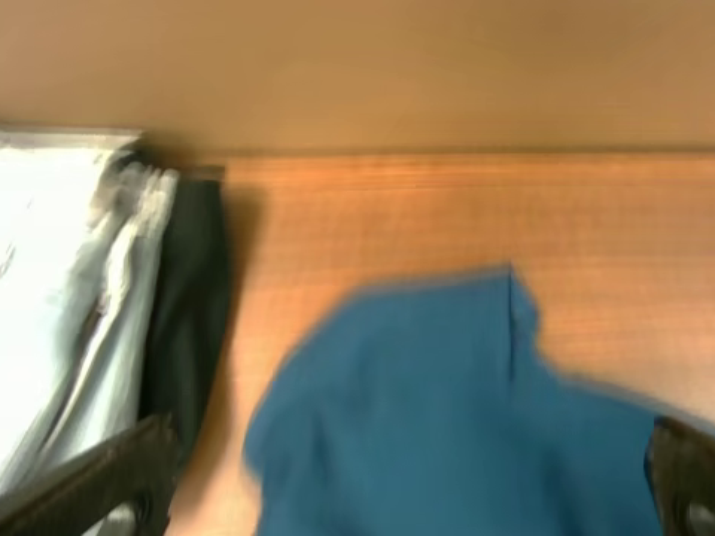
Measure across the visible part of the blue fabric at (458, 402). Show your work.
Actual size ≈ 27.1 cm
Endpoints: (262, 402), (638, 402)
Size in the image = 638 − 262 = 376 px
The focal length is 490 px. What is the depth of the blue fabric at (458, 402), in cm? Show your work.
Distance from the camera = focal length × actual size / size in the image = 490 × 27.1 / 376 = 35.3 cm
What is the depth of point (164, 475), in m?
0.09
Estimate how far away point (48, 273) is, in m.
0.26
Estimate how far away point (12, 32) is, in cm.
25.5
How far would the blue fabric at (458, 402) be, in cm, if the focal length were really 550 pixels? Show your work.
Distance from the camera = focal length × actual size / size in the image = 550 × 27.1 / 376 = 39.6 cm
